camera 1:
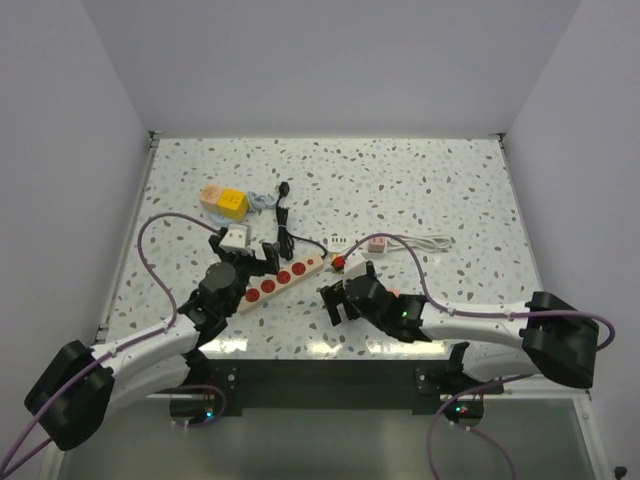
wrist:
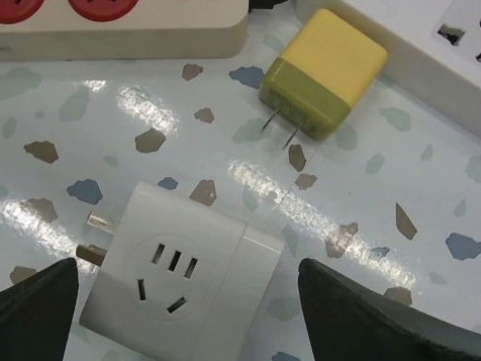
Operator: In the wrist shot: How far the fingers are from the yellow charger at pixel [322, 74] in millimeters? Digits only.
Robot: 105
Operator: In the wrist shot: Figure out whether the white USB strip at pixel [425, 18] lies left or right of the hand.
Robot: right
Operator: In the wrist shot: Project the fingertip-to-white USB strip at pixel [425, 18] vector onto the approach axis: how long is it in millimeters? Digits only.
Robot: 94
